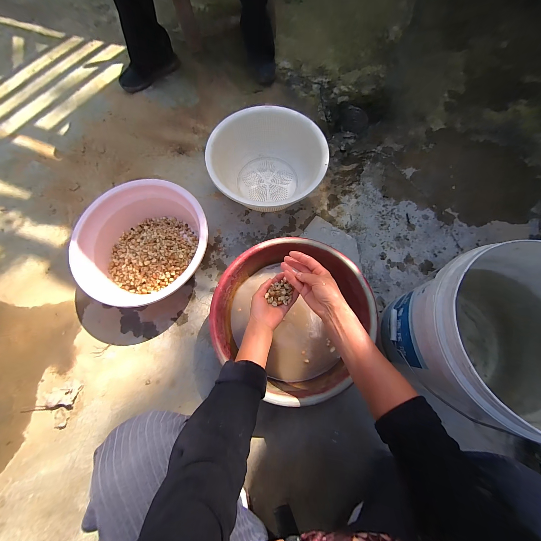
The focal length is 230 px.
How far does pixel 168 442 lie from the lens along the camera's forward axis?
0.298 m

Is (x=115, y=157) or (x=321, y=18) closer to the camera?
(x=115, y=157)

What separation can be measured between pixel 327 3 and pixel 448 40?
0.565 metres

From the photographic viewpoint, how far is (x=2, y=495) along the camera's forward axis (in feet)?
1.937

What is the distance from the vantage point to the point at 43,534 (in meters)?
0.564

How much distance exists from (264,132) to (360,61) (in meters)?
0.587

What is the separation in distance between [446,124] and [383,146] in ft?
0.929

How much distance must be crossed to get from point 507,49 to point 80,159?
6.548ft

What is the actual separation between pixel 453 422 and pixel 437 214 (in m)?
0.609

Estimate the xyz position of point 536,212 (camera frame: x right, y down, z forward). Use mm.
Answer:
(882, -192, 767)

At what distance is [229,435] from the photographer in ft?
1.019

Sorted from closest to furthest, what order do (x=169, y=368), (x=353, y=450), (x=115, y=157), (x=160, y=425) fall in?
(x=160, y=425)
(x=353, y=450)
(x=169, y=368)
(x=115, y=157)

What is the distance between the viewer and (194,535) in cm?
22.0

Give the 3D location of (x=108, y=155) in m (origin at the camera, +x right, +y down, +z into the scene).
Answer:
(-0.624, -0.441, 0.889)

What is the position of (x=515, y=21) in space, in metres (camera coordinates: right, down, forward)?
(1.244, -1.263, 1.173)

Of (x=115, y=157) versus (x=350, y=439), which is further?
(x=115, y=157)

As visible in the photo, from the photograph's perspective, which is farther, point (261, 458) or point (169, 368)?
point (169, 368)

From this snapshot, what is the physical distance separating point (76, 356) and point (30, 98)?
1.136m

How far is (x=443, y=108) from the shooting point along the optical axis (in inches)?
36.13

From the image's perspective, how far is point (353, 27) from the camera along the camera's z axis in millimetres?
1014

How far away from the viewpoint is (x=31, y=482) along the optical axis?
599 millimetres

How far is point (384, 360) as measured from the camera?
0.365 m

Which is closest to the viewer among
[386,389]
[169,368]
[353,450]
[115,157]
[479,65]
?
[386,389]
